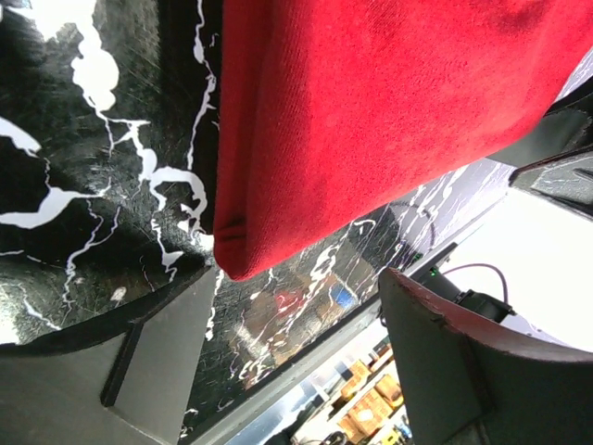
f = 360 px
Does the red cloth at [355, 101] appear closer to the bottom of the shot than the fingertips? No.
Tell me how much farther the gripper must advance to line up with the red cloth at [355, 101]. Only counting the approach direction, the red cloth is forward of the fingertip plane by 15 millimetres.
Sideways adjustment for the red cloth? Lining my fingers up with the red cloth takes a sideways move of 19 millimetres to the right.
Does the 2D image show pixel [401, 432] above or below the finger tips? Pixel [401, 432] appears below the finger tips in the 2D image.
